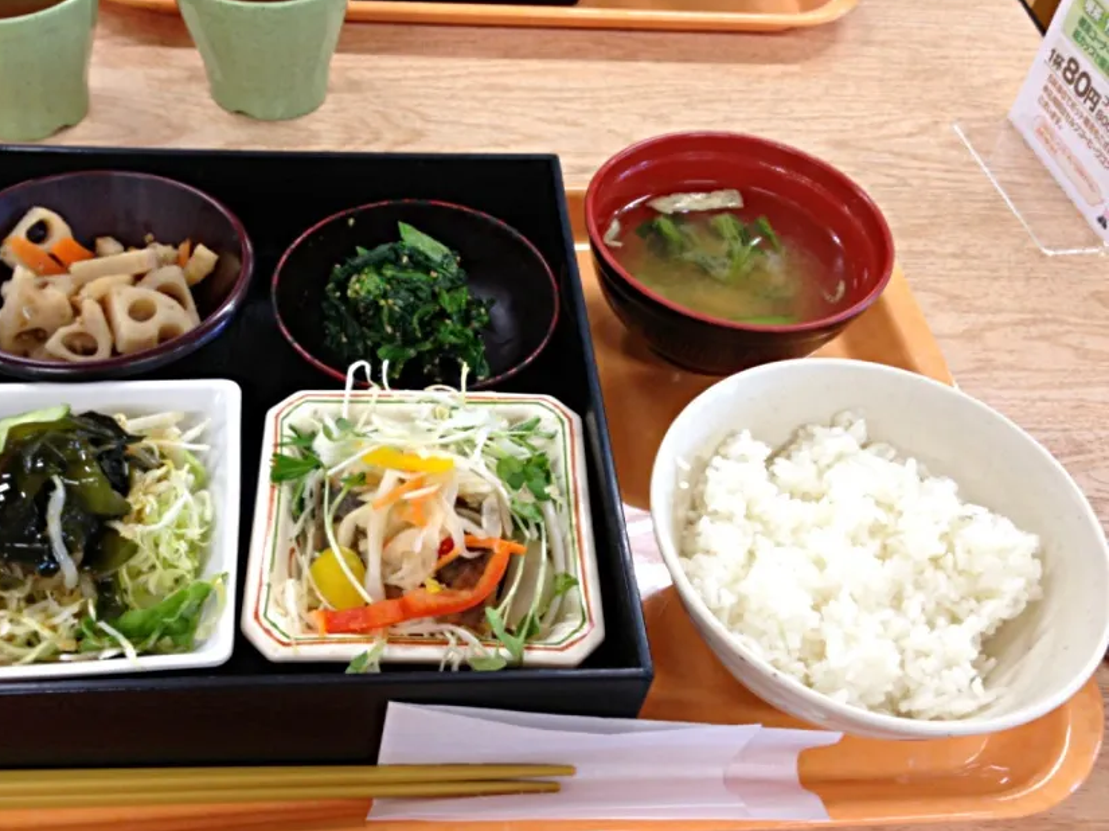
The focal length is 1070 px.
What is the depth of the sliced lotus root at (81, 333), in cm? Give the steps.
Edge pixels: (44, 344), (113, 344)
Actual size ≈ 2.5 cm
Apparent size = 113 - 44 = 69 px
Distance from the camera = focal length · actual size / apparent size = 1070 · 2.5 / 69 = 38.8 cm
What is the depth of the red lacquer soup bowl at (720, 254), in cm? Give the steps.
Edge pixels: (590, 248), (895, 248)
Actual size ≈ 11.9 cm
Apparent size = 895 - 590 = 305 px
Distance from the camera = focal length · actual size / apparent size = 1070 · 11.9 / 305 = 41.7 cm
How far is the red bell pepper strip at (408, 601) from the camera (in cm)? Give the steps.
Edge pixels: (325, 633), (524, 547)
Actual size ≈ 6.4 cm
Apparent size = √((524 - 325)² + (633 - 547)²) = 217 px
Distance from the camera = focal length · actual size / apparent size = 1070 · 6.4 / 217 = 31.6 cm
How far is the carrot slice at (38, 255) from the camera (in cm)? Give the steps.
Edge pixels: (6, 239), (63, 272)
Actual size ≈ 2.5 cm
Apparent size = √((63 - 6)² + (272 - 239)²) = 66 px
Distance from the camera = focal length · actual size / apparent size = 1070 · 2.5 / 66 = 40.5 cm
